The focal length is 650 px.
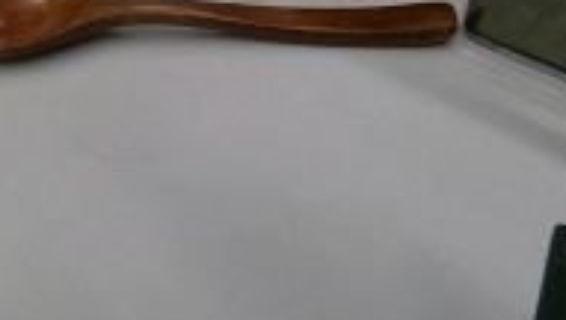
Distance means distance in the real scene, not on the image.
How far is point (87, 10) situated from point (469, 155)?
0.408 feet

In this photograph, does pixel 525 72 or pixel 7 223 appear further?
pixel 525 72

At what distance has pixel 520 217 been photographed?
0.167 m

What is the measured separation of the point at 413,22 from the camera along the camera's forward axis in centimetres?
21.0

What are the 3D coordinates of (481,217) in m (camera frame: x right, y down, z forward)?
(0.047, 0.014, 0.166)

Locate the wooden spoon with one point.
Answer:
[137, 13]

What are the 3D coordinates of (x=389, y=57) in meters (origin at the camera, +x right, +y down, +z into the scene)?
(0.031, -0.031, 0.208)

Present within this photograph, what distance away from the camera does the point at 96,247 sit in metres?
0.157

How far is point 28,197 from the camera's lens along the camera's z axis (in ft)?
0.548

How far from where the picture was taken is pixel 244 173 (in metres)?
0.174

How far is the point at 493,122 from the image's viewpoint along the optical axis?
18.9 cm

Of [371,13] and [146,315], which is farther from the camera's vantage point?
[371,13]

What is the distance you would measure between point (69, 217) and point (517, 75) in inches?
5.29

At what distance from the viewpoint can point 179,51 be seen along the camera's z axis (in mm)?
210

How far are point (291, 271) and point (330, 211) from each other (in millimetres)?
20

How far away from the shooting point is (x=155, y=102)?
0.193 m

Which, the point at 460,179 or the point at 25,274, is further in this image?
the point at 460,179

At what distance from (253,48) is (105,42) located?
50mm
